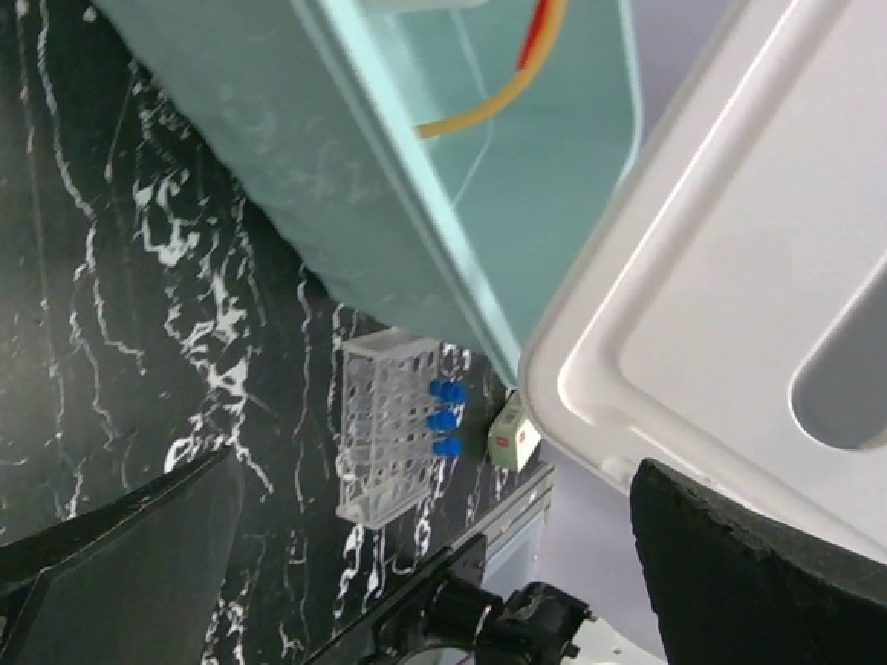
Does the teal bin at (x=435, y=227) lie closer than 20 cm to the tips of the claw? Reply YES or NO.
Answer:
YES
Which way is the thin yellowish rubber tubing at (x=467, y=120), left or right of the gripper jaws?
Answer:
right
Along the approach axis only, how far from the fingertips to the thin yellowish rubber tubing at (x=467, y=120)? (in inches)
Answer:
9.1 in
